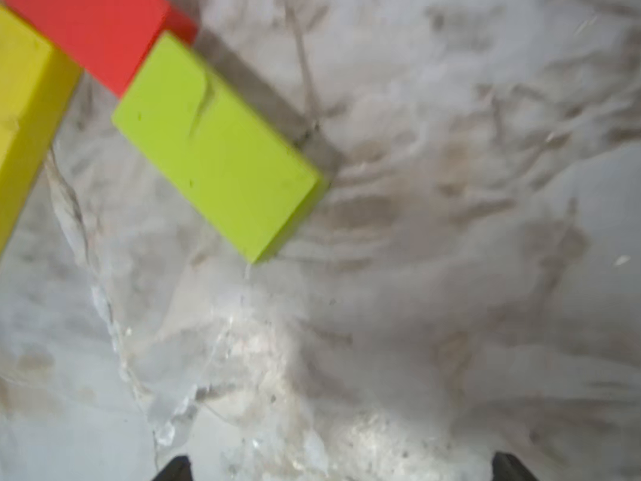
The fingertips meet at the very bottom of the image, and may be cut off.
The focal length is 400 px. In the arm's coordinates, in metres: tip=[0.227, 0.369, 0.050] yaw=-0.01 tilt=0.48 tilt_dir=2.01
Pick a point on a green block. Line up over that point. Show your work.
Green block: pixel (217, 147)
Spot straight below the gripper: (368, 419)
Error right in the image ≈ -0.041 m
Error up in the image ≈ 0.077 m
Image right, in the arm's axes = (cos(yaw), sin(yaw)) = (cos(-0.01), sin(-0.01)) = (1.000, -0.010)
Image up, in the arm's axes = (-sin(yaw), cos(yaw)) = (0.010, 1.000)
Move = error right × image right + error up × image up = -0.041 × (1.000, -0.010) + 0.077 × (0.010, 1.000) = (-0.040, 0.077) m
Target = tip + move = (0.227, 0.369) + (-0.040, 0.077) = (0.187, 0.446) m
Length of the move = √((-0.040)² + 0.077²) = 0.087 m
Lined up already (within 0.02 m)? 0.087 ≥ 0.02, so no
